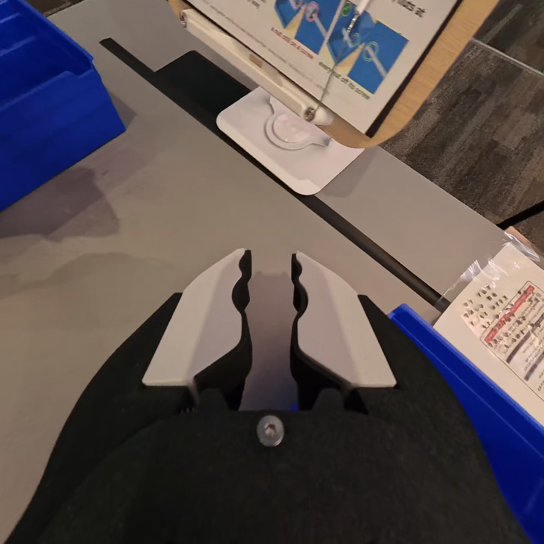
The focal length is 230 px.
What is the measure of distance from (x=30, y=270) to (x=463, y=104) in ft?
7.304

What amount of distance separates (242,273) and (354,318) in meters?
0.051

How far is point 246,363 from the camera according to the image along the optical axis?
0.076 m

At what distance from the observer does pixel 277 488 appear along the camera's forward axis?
0.041m

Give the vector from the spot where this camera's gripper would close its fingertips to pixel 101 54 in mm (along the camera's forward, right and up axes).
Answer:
(290, -323, 402)

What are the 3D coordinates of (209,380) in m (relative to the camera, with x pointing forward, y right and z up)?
(0.064, -0.017, -0.030)

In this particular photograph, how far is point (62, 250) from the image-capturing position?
31.4 centimetres

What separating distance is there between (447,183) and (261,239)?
1.435 meters

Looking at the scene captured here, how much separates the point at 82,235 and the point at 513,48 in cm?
292.5

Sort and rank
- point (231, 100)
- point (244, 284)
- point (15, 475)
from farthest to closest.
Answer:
point (231, 100) → point (15, 475) → point (244, 284)

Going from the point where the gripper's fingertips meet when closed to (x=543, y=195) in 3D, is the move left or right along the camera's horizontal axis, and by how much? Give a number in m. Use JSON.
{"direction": "right", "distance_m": 1.507}

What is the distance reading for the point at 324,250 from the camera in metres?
0.329

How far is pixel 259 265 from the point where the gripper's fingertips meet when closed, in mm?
176

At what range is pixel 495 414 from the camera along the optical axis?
0.205 meters

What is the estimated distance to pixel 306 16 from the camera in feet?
0.637

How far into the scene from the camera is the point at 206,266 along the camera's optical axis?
0.315m

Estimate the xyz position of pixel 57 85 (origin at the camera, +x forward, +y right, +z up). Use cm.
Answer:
(27.6, -26.0, 22.5)

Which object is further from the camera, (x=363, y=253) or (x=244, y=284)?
(x=363, y=253)

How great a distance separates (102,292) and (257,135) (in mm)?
335

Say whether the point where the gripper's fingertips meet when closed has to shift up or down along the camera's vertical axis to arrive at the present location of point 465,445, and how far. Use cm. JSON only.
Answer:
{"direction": "down", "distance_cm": 4.9}

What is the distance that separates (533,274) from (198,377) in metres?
0.478

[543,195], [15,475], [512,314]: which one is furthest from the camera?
[543,195]

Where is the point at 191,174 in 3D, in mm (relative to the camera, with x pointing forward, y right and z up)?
(360, -127, 153)

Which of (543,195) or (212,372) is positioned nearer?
(212,372)

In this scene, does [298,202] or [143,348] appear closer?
[143,348]

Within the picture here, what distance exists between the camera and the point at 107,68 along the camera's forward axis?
423 mm

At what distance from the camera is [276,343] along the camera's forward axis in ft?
0.943
